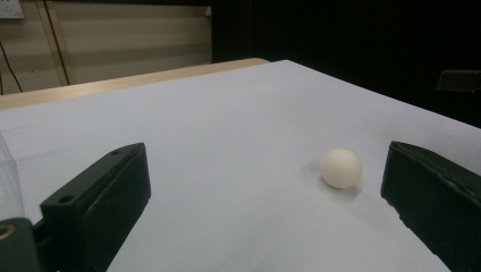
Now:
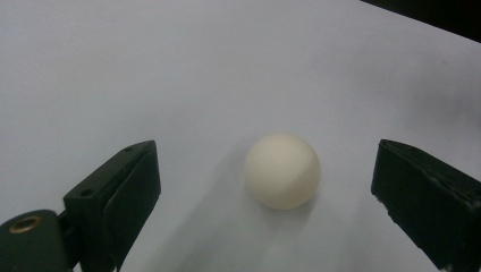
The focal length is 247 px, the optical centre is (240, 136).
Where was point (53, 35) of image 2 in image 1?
[201, 100]
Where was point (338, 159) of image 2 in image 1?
[372, 176]
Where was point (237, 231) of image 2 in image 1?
[315, 197]
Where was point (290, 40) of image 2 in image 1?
[338, 114]
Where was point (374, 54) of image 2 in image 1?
[397, 127]
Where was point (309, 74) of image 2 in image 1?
[351, 133]
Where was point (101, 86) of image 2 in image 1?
[231, 126]
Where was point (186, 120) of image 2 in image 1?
[280, 146]
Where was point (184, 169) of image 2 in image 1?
[283, 167]
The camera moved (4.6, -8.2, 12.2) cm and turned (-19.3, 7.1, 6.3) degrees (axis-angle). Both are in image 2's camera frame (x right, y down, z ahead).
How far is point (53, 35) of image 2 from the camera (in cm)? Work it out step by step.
Match in image 1: (201, 100)
Lens distortion: small
Corrected for the turn = (201, 100) rotated by (19.3, -7.1, -6.3) degrees = (153, 12)
Parallax in x = 153 - 53 = 100 px
Pixels from centre = 153 - 240 = -87 px
Depth = (focal length * move right - pixels from centre * move ahead) / parallax = (247 * 4.6 - (-87) * 12.2) / 100 = (1136.2 - (-1061.4)) / 100 = 2197.6 / 100 = 22.0 cm
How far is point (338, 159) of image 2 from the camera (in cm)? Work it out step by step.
Match in image 1: (372, 176)
Lens distortion: small
Corrected for the turn = (372, 176) rotated by (19.3, -7.1, -6.3) degrees = (335, 80)
Parallax in y = 80 - 159 = -79 px
Pixels from centre = 80 - 136 = -56 px
Depth = (focal length * move down - pixels from centre * move ahead) / parallax = (247 * (-8.2) - (-56) * 12.2) / (-79) = (-2025.4 - (-683.2)) / (-79) = -1342.2 / (-79) = 17.0 cm
